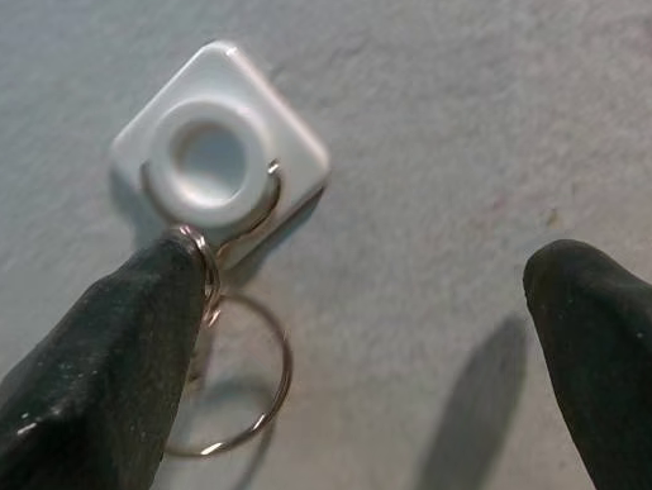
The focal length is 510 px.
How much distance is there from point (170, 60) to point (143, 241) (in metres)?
0.04

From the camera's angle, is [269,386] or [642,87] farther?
[269,386]

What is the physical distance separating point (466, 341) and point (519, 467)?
3.7cm

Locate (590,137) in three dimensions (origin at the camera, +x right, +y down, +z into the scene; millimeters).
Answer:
(57, -23, 108)

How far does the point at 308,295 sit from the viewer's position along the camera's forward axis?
0.412 feet

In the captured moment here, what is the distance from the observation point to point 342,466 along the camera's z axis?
13.6 centimetres

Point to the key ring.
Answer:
(238, 384)

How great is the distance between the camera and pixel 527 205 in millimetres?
113

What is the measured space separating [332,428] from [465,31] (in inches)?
3.97

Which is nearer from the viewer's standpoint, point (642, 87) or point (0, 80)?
point (642, 87)

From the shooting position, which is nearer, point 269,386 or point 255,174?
point 255,174

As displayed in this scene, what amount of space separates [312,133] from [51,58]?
2.58 inches

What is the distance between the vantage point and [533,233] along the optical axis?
114mm

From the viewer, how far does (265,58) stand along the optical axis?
0.375 ft

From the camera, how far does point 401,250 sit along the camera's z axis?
0.393ft

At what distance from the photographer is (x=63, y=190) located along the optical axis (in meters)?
0.13

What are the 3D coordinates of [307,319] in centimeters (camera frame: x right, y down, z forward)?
(-0.5, 1.9, 12.7)

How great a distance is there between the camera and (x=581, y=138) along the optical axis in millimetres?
109
